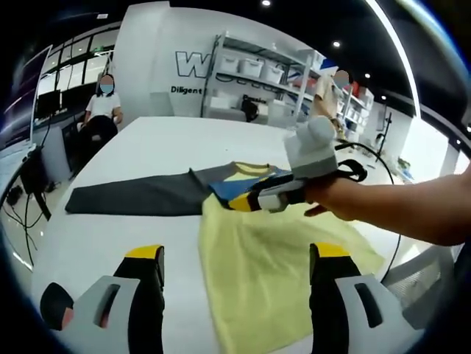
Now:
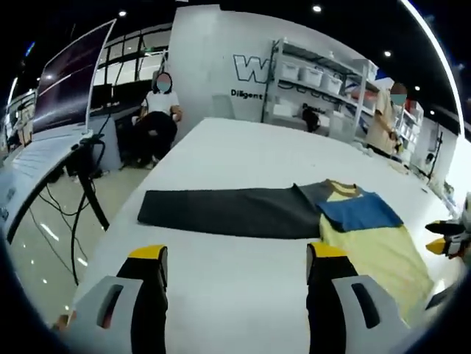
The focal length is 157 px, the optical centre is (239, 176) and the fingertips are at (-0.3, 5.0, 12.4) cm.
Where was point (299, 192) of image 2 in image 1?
[193, 176]
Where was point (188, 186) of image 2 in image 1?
[106, 179]
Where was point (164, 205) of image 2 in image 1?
[85, 196]
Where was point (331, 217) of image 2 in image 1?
[221, 196]
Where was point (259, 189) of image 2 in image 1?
[157, 177]
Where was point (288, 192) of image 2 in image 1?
[183, 176]
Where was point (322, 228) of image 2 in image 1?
[205, 206]
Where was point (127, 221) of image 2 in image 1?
[59, 213]
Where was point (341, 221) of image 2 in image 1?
[231, 199]
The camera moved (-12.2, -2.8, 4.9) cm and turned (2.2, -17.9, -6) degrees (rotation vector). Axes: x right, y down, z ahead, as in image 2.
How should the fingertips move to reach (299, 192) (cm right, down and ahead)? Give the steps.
Same point in image 1: (193, 176)
Lens distortion: too large to triangulate
Estimated depth: about 31.9 cm
Right of the camera: about 13.1 cm
Down from the camera: about 3.4 cm
From the fingertips = (right, down, depth) - fingertips = (13.1, 3.4, 31.9) - (-0.3, 5.0, 12.4) = (13.4, -1.6, 19.5) cm
Would closing now pinch that exact spot? no
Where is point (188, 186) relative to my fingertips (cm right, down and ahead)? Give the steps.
Same point in image 1: (106, 179)
Lens distortion: too large to triangulate
Estimated depth: about 30.5 cm
Right of the camera: about -10.4 cm
Down from the camera: about 1.9 cm
From the fingertips = (right, down, depth) - fingertips = (-10.4, 1.9, 30.5) - (-0.3, 5.0, 12.4) = (-10.1, -3.1, 18.1) cm
Would closing now pinch that exact spot? no
